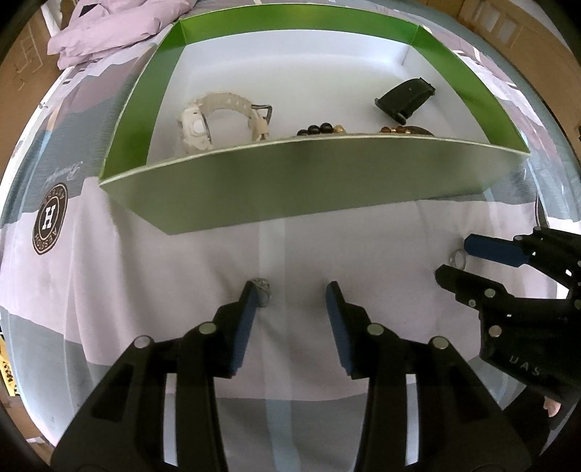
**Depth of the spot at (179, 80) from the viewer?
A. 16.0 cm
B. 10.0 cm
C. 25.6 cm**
A

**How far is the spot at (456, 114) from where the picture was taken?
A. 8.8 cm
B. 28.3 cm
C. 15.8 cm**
C

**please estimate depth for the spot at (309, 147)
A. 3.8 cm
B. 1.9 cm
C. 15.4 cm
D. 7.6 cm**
D

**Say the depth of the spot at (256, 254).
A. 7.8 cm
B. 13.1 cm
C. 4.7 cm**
B

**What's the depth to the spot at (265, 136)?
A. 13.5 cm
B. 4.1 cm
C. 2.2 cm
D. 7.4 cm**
A

